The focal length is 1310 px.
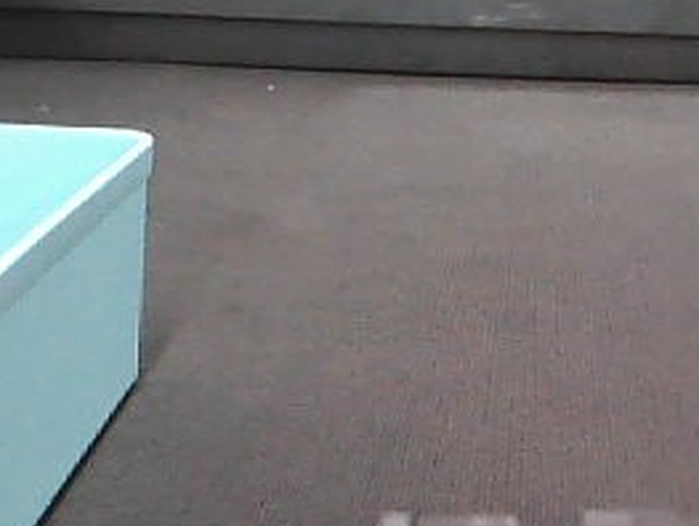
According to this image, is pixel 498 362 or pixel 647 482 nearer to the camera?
pixel 647 482

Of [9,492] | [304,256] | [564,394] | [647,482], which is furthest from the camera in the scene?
[304,256]

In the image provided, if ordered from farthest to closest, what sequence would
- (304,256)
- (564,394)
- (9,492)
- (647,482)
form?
1. (304,256)
2. (564,394)
3. (647,482)
4. (9,492)

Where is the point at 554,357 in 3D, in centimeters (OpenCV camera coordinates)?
(9.1, 4.3, 58.4)

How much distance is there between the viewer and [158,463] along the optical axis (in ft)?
1.638

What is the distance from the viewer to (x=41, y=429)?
444 mm

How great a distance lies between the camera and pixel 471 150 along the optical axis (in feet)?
2.971

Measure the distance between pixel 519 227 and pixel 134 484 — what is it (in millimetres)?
330

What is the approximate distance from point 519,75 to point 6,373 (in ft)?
2.616

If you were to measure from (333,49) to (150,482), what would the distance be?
0.722 m

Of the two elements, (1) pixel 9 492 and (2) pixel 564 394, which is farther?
(2) pixel 564 394

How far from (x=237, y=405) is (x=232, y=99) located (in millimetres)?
542

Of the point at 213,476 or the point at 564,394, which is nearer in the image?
the point at 213,476

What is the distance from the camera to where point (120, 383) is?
538mm

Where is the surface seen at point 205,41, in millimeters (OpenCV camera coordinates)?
(-122, -193, 1168)

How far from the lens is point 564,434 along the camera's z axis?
514 millimetres

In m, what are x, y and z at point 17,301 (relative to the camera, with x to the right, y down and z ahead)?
(-0.097, 0.011, 0.411)

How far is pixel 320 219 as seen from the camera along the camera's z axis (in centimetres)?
76.8

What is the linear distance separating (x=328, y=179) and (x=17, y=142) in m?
0.321

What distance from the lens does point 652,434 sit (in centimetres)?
51.0

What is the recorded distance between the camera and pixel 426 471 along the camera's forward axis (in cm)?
49.0

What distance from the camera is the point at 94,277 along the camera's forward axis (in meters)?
0.485

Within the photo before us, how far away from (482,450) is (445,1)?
69.7 cm
